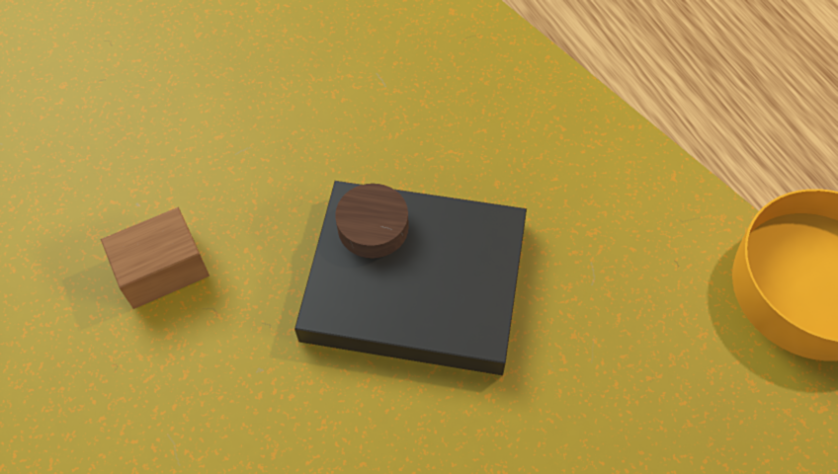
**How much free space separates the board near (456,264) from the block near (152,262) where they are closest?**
Roughly 49 millimeters

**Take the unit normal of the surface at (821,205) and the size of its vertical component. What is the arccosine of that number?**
Roughly 86°

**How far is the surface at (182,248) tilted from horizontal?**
Roughly 0°

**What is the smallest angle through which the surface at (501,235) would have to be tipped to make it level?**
Roughly 0°

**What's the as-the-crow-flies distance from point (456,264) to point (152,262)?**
Roughly 137 millimeters

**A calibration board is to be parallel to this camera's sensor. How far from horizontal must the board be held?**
Roughly 30°

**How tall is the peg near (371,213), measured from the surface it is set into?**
Roughly 12 millimeters

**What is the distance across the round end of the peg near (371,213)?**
Roughly 33 millimeters

